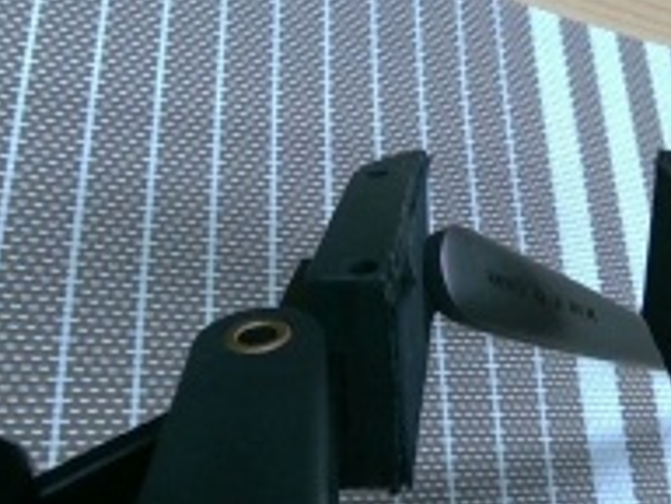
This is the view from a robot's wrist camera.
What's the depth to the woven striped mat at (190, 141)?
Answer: 17.8 centimetres.
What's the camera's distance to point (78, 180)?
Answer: 16.8 centimetres.
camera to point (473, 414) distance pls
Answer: 17.1 centimetres.
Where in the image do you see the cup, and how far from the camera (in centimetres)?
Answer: I don't see any cup in this image.
